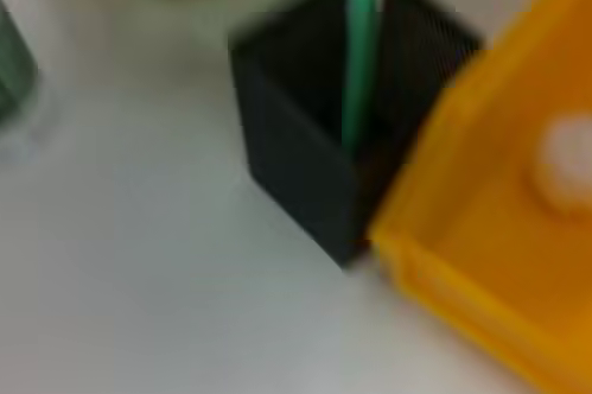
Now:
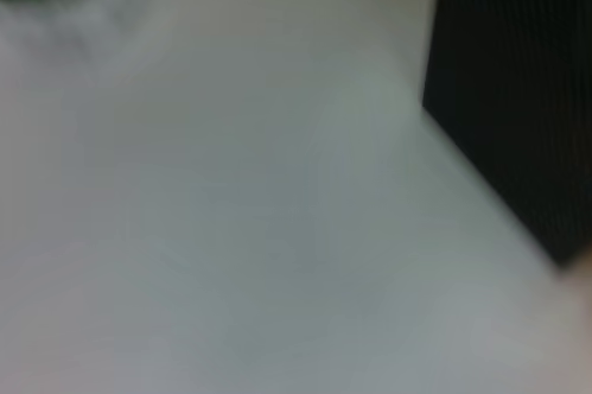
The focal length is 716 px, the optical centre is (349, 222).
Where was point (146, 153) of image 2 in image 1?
[61, 226]
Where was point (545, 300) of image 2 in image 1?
[339, 293]
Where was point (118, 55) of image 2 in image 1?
[35, 161]
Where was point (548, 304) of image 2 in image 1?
[342, 295]
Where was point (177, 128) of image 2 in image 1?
[82, 207]
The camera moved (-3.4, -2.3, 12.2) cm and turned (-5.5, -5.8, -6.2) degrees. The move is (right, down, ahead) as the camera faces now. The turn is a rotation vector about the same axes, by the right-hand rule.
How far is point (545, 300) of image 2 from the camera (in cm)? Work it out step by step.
Same point in image 1: (339, 293)
Lens distortion: small
Without the rotation = (339, 293) rotated by (5.5, 5.8, 6.2) degrees = (408, 227)
Disparity in x = 408 - 545 = -137 px
Pixels from centre = 408 - 349 = 59 px
Depth = (focal length * move right - pixels from centre * move ahead) / disparity = (716 * (-3.4) - 59 * 12.2) / (-137) = (-2434.4 - 719.8) / (-137) = -3154.2 / (-137) = 23.0 cm
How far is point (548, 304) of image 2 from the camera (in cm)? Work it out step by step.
Same point in image 1: (342, 295)
Lens distortion: small
Without the rotation = (342, 295) rotated by (5.5, 5.8, 6.2) degrees = (410, 229)
Disparity in x = 410 - 548 = -138 px
Pixels from centre = 410 - 349 = 61 px
Depth = (focal length * move right - pixels from centre * move ahead) / disparity = (716 * (-3.4) - 61 * 12.2) / (-138) = (-2434.4 - 744.2) / (-138) = -3178.6 / (-138) = 23.0 cm
